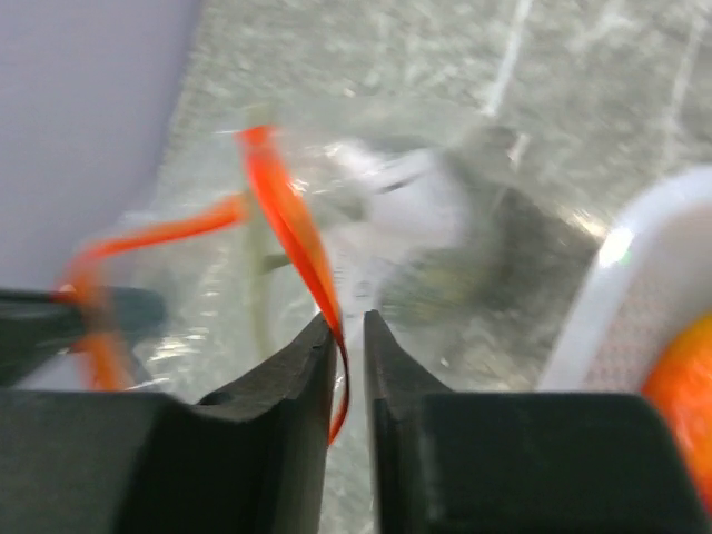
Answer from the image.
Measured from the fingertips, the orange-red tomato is 6.3 inches away.
